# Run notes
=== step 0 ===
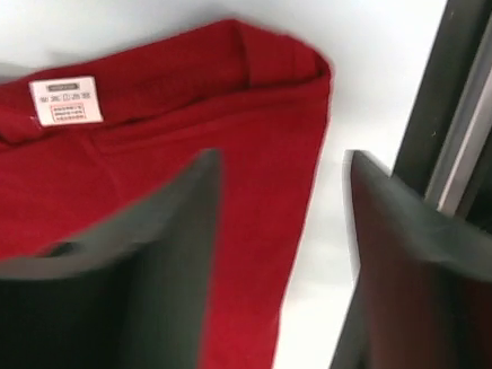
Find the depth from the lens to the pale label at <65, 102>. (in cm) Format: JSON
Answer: {"answer_cm": 23.3}
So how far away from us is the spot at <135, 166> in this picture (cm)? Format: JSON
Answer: {"answer_cm": 25.0}
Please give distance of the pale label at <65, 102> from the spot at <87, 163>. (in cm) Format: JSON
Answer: {"answer_cm": 3.6}
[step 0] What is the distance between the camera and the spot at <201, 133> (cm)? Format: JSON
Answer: {"answer_cm": 23.4}
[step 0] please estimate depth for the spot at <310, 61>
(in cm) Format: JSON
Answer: {"answer_cm": 20.9}
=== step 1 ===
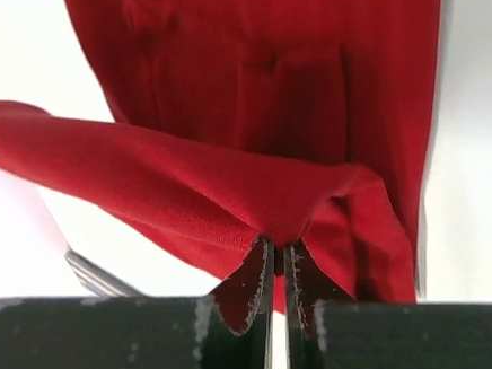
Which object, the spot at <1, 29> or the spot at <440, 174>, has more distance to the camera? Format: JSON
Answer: {"answer": "spot at <1, 29>"}
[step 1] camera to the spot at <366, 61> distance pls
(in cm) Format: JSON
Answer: {"answer_cm": 18.1}
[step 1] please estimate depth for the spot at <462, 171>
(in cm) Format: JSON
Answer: {"answer_cm": 18.0}
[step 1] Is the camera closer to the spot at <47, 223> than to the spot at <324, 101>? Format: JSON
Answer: {"answer": false}
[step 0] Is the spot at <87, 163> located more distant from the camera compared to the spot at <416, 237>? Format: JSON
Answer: {"answer": true}
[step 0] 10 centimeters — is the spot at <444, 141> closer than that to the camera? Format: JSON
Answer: {"answer": false}
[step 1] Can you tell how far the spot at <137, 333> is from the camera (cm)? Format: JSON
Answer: {"answer_cm": 3.7}
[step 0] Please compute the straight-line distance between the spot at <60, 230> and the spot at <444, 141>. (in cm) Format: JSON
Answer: {"answer_cm": 23.3}
